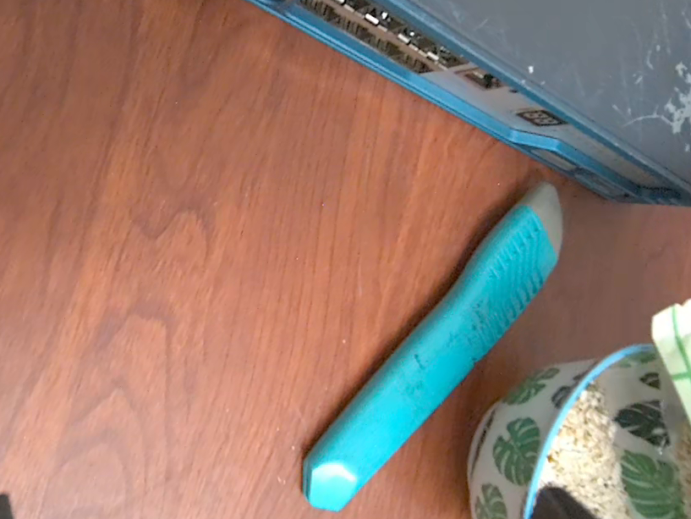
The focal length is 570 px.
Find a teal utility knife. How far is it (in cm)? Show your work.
Pixel: (518, 254)
Endpoints: (313, 506), (559, 207)
Apparent size = sqrt((559 - 313)^2 + (506 - 207)^2) = 387 px
Actual size: about 15.3 cm
Distance = focal length * actual size / apparent size = 570 * 15.3 / 387 = 22.5 cm
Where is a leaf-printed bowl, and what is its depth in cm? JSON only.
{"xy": [518, 431], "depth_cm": 20.7}
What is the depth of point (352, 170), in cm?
21.2
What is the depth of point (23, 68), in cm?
15.9
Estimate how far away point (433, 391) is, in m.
0.22
